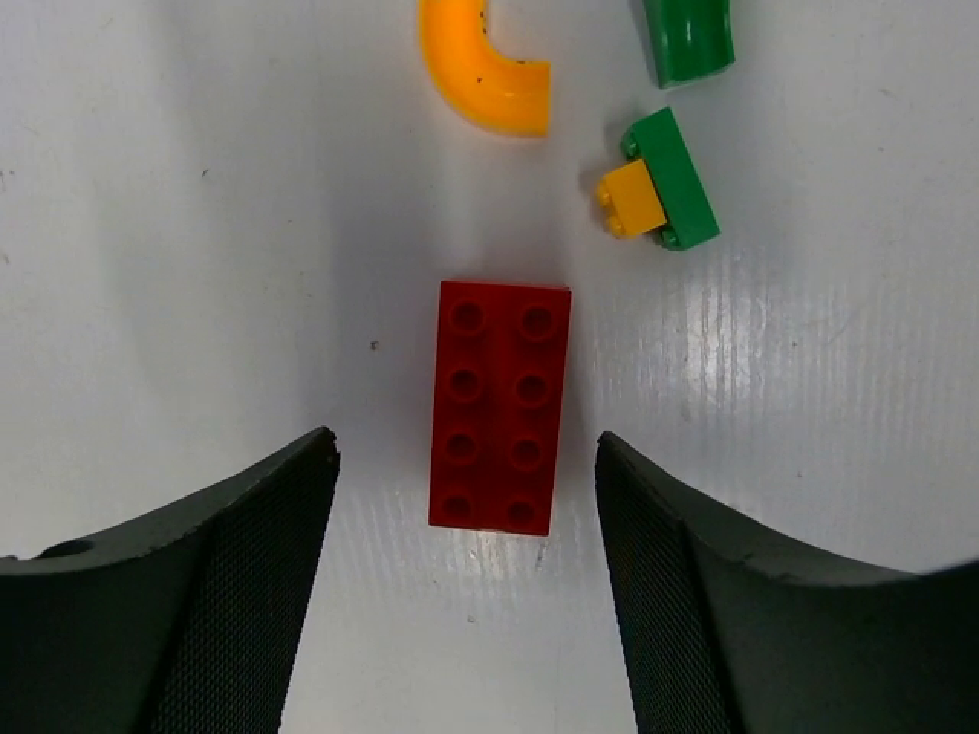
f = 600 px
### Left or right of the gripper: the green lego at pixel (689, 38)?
right

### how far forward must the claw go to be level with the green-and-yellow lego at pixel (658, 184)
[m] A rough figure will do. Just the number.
0.04

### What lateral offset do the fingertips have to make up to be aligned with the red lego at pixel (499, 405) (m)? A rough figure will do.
right: 0.01

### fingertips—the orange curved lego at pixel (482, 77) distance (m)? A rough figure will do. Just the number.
0.09

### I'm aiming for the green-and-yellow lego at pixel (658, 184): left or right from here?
right

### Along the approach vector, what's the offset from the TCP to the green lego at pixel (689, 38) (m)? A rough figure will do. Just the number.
0.07

